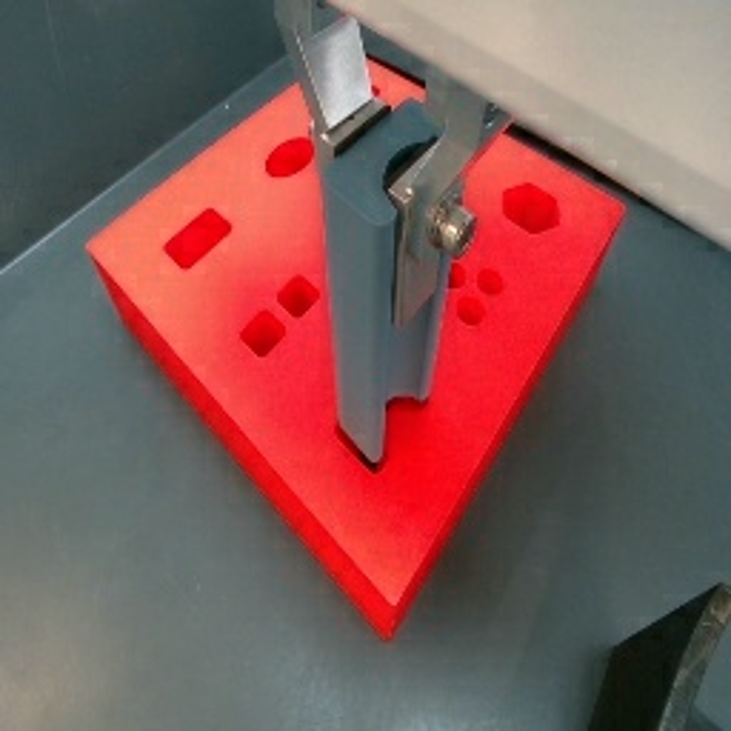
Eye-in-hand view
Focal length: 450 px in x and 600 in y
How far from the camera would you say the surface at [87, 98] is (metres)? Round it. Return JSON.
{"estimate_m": 0.33}

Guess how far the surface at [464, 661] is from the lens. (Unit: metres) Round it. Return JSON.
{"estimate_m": 0.20}

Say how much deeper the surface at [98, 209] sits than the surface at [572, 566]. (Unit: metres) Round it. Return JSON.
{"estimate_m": 0.12}

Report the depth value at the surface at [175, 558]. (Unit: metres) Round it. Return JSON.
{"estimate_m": 0.22}

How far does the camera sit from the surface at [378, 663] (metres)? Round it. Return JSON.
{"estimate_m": 0.20}

